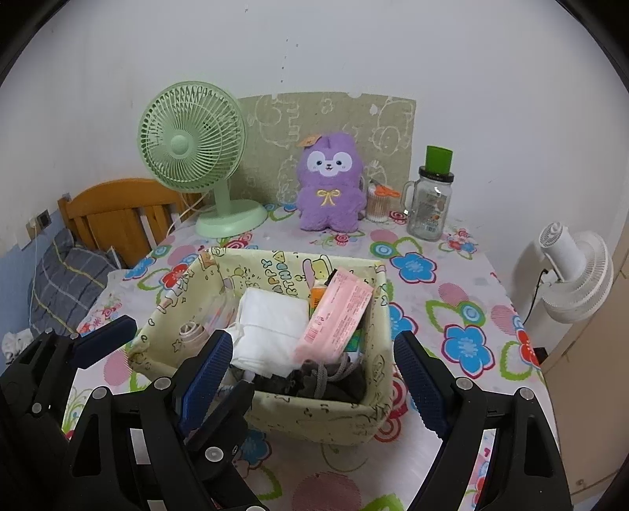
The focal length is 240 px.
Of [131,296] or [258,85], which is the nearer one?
[131,296]

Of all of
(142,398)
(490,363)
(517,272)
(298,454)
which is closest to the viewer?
(142,398)

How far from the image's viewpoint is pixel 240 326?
197mm

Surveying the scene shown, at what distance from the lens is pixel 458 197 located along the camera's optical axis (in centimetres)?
51.9

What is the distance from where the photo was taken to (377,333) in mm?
172

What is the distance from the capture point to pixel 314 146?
467mm

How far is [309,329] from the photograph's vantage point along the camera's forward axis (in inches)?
8.02

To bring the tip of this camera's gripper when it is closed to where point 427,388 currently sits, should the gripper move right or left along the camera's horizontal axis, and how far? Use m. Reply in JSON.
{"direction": "right", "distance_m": 0.042}

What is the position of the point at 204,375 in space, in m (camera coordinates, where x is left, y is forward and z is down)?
(0.042, 0.081, 0.041)

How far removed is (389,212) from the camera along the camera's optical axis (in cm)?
51.2

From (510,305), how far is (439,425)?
372mm

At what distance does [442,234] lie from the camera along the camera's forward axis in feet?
1.55

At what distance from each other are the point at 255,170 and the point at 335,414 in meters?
0.58

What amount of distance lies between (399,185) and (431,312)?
0.36 meters

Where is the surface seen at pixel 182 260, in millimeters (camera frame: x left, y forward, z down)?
(249, 417, -17)

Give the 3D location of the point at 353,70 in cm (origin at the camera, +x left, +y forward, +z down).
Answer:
(-8.9, 39.0, -43.3)

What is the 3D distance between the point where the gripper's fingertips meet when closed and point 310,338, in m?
0.08

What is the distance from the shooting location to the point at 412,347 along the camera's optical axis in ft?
0.32

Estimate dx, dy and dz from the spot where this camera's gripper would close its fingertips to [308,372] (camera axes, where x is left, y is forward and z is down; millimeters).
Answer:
(4, 47, 43)

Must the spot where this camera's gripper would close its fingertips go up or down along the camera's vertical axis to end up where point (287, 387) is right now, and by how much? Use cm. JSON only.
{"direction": "down", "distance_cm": 5.7}

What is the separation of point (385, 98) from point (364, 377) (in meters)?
0.54

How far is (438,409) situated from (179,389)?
0.296 ft

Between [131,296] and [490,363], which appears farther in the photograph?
[131,296]

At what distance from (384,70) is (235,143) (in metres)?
0.36

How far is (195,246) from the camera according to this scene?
45.5 cm

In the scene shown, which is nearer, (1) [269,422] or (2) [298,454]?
(1) [269,422]

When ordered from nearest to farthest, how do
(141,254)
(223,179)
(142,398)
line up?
(142,398), (223,179), (141,254)
